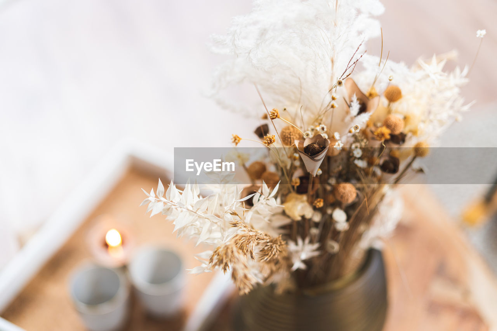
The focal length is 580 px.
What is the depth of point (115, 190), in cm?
107.7
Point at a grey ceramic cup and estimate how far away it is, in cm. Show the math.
Position in the image: (158, 280)
Endpoints: (147, 246), (169, 316)
Apparent size = sqrt((169 - 147)^2 + (316 - 246)^2) = 73 px
True size: about 11.4 cm
Depth = focal length * true size / apparent size = 580 * 11.4 / 73 = 90.6 cm
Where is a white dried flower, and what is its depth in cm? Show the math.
Position in the image: (302, 252)
Endpoints: (292, 270), (310, 238)
Apparent size = sqrt((310 - 292)^2 + (270 - 238)^2) = 37 px
True size: about 4.3 cm
Depth = focal length * true size / apparent size = 580 * 4.3 / 37 = 67.4 cm
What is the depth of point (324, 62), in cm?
55.9
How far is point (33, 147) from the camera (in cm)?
124.2
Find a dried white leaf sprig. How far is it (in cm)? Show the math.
Position in the image: (224, 228)
Endpoints: (143, 189), (287, 271)
Apparent size = sqrt((287 - 143)^2 + (271 - 189)^2) = 166 px
True size: about 16.2 cm
Depth = focal length * true size / apparent size = 580 * 16.2 / 166 = 56.6 cm
